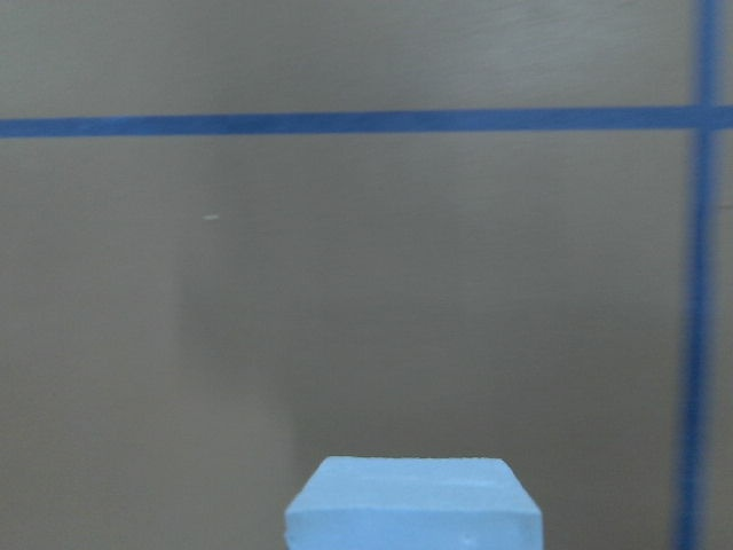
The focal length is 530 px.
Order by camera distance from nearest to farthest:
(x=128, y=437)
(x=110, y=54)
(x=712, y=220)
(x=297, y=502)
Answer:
(x=297, y=502) < (x=712, y=220) < (x=128, y=437) < (x=110, y=54)

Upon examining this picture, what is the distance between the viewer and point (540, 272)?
0.745 feet

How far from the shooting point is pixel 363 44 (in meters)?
0.248

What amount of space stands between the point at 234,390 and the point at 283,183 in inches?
3.81

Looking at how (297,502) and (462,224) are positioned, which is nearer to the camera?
(297,502)

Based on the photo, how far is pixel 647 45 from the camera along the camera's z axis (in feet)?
0.760

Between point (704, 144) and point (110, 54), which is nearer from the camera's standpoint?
point (704, 144)

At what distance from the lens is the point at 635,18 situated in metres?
0.233

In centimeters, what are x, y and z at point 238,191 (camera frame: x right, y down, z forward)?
(-6.0, -3.8, 24.8)

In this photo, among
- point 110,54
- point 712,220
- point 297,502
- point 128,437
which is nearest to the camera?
point 297,502

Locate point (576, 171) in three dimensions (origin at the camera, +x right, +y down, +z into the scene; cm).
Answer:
(9.1, -4.4, 23.0)

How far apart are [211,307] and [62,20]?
171 millimetres

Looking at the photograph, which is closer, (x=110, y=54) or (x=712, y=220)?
(x=712, y=220)

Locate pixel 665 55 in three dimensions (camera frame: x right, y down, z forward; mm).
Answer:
(131, -95, 230)

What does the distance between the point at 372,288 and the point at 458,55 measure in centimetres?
11.4

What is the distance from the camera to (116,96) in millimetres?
262

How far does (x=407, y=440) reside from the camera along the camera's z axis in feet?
0.743

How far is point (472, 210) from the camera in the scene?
0.766 ft

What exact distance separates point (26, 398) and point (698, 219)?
1.026 ft

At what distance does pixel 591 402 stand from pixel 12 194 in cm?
28.9

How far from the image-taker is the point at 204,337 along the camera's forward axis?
0.242 metres

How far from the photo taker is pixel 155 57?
0.857 feet

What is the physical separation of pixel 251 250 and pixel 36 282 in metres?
0.109
